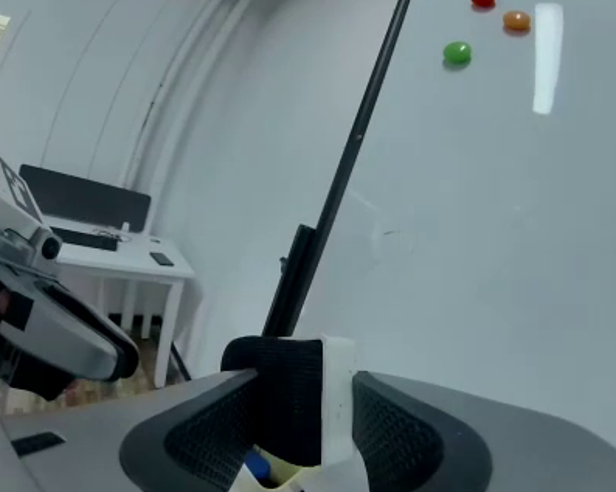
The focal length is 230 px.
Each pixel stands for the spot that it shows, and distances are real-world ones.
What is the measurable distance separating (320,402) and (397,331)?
0.387ft

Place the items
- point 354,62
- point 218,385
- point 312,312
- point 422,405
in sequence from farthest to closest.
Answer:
1. point 354,62
2. point 312,312
3. point 218,385
4. point 422,405

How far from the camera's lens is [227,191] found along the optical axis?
1178 millimetres

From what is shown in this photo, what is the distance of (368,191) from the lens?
0.23 meters

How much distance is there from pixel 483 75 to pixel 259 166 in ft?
3.15

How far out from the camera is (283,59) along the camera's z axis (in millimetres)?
1101

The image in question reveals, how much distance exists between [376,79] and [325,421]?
0.33 meters

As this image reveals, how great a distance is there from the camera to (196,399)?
6.7 cm

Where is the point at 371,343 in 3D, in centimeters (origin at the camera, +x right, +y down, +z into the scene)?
(5.8, 8.9, 19.8)

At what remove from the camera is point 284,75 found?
1052 mm

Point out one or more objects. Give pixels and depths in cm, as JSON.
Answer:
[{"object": "eraser", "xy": [286, 401], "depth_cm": 9.4}]

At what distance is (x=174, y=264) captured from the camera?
1.06m

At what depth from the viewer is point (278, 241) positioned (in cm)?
85.8

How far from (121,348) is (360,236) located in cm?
21.9

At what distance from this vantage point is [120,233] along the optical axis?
1133mm

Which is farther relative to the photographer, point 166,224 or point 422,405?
point 166,224

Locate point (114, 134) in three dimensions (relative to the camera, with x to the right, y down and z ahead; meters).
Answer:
(-1.142, -0.672, 1.081)

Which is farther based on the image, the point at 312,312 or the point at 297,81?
the point at 297,81
